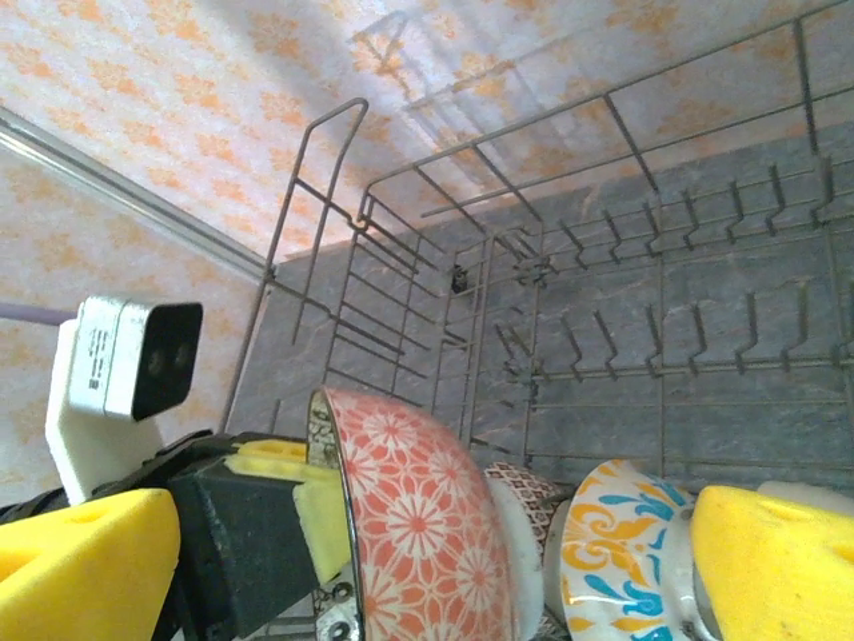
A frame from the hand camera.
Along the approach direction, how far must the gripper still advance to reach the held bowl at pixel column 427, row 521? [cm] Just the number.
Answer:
4.7
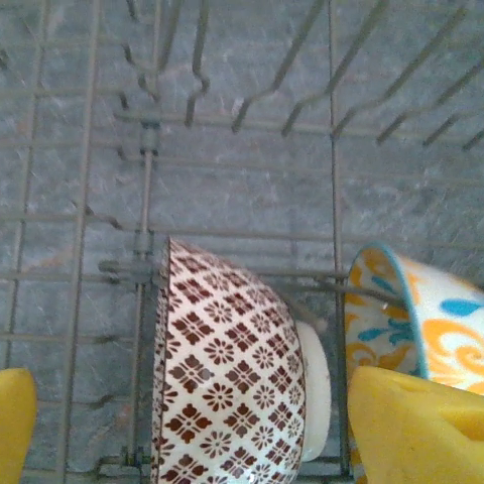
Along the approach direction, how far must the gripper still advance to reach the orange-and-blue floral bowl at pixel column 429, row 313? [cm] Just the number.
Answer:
3.2
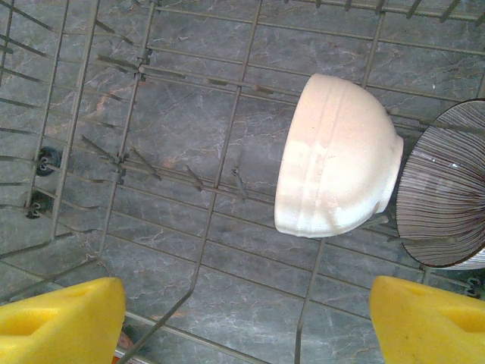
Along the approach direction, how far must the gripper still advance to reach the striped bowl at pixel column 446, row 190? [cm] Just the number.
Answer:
13.3
